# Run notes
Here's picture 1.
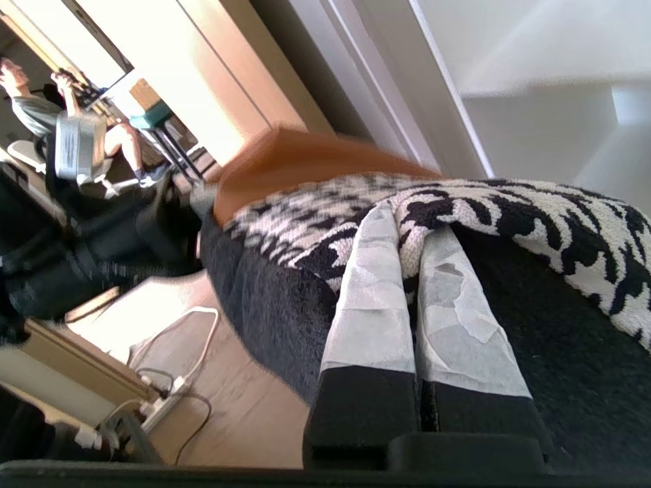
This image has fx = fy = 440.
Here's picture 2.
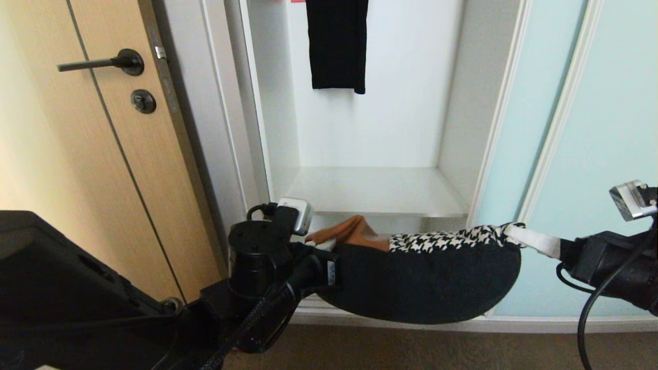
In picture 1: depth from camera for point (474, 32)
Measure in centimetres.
79.6 cm
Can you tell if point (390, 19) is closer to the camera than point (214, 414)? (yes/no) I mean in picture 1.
yes
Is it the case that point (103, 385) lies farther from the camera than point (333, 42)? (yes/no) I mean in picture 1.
yes
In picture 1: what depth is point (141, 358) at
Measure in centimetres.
233.9 cm
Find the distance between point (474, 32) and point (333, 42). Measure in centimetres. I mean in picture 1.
26.3 cm
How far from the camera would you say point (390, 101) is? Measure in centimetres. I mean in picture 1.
84.4 cm
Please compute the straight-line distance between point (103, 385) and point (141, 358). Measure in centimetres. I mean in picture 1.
45.3 cm
